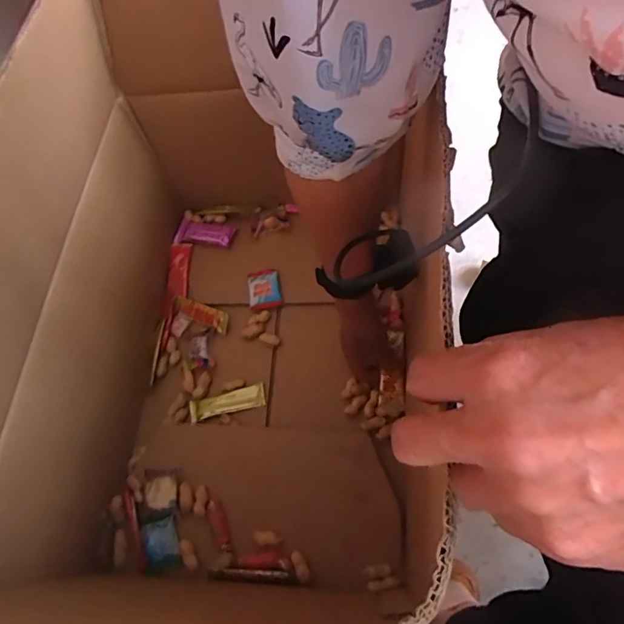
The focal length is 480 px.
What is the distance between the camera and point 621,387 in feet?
0.471

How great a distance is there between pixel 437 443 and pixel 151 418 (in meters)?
0.542

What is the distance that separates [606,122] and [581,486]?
5.09 inches

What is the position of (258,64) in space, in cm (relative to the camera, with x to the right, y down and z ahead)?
(-2.8, -12.8, 25.2)

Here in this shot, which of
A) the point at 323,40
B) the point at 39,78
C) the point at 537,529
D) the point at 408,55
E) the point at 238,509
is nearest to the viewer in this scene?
the point at 537,529

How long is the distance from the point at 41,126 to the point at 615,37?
1.490 feet

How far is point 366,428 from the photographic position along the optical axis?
24.35 inches

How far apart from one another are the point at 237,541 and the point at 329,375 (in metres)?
0.230

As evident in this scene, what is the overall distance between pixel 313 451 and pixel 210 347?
209 mm

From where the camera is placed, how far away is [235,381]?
67.7 cm

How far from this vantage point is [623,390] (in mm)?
143

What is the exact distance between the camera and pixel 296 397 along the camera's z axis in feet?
2.132

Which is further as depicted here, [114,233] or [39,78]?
[114,233]

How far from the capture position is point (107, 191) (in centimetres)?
59.6

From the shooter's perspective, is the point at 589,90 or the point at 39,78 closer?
the point at 589,90

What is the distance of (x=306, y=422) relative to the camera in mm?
633

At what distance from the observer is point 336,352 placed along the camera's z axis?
654mm

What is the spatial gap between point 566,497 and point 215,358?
0.579 meters

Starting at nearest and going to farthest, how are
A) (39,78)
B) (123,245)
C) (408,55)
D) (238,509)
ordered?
(408,55) < (39,78) < (238,509) < (123,245)

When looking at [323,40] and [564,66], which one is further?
[323,40]

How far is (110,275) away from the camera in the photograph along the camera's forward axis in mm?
623

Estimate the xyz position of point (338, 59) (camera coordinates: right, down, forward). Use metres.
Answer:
(0.012, -0.118, 0.227)

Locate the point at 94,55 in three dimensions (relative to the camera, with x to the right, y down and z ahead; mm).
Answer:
(-232, -274, 517)
